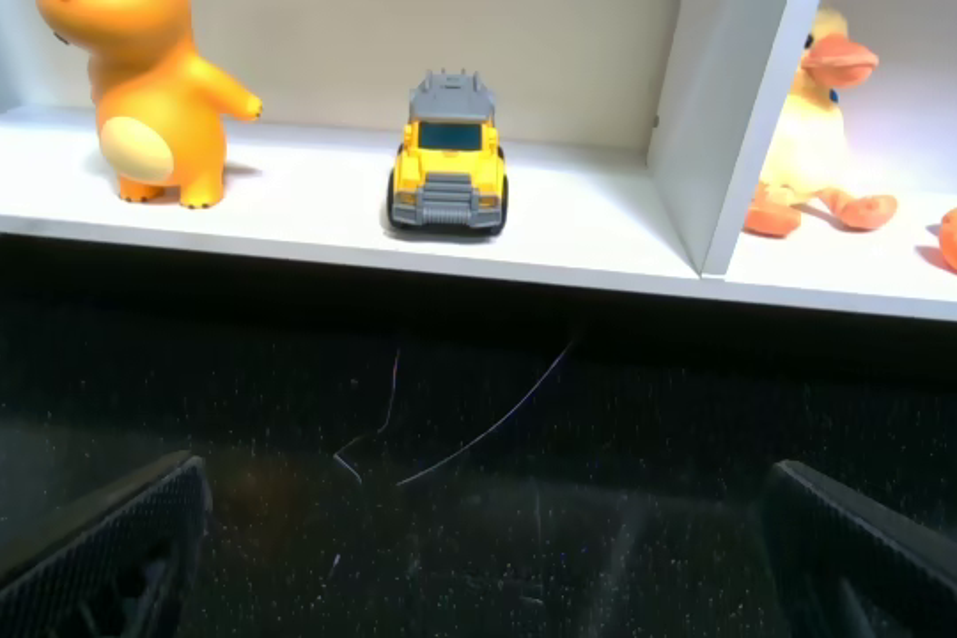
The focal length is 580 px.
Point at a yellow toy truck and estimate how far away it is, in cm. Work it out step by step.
Location: (447, 192)
Edge pixels: (400, 147), (502, 155)
Span in pixels = √((502 − 400)² + (155 − 147)²) = 102 px
Actual span ≈ 5.3 cm
Depth = focal length × actual span ÷ span in pixels = 580 × 5.3 ÷ 102 = 30.1 cm
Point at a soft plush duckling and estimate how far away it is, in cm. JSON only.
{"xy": [805, 165], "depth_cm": 33.2}
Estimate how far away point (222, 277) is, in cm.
44.8
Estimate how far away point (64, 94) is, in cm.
48.1
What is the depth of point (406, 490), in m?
0.288
